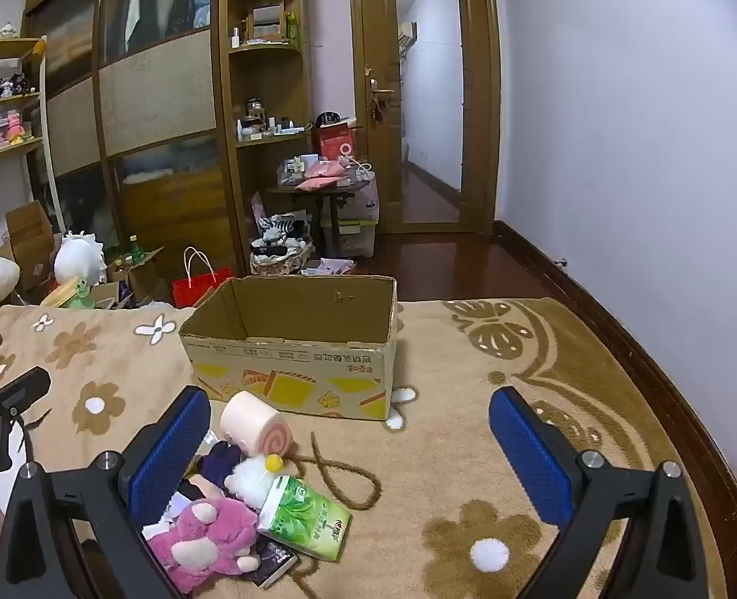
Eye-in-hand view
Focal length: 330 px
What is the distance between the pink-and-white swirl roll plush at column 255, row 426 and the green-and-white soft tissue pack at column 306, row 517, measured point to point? roughly 9.8 cm
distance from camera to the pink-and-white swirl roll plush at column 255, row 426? roughly 27.5 cm
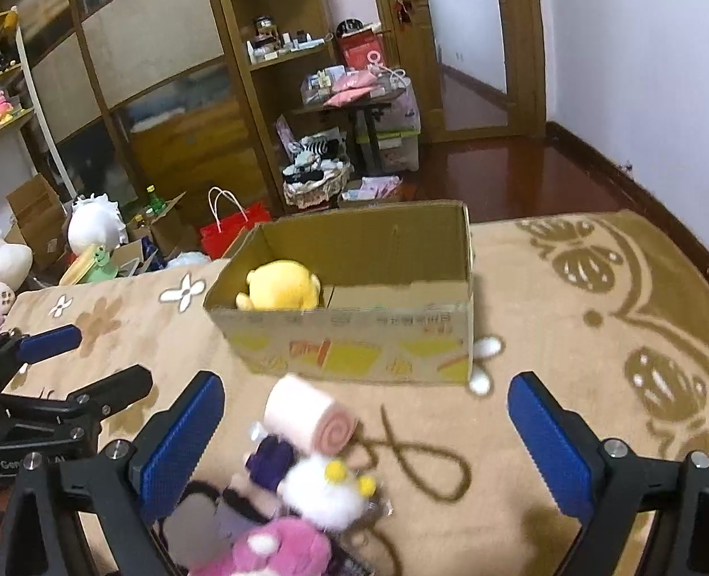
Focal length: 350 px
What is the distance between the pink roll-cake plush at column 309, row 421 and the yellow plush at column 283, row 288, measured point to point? roughly 16.8 cm
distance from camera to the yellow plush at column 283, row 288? roughly 37.3 cm
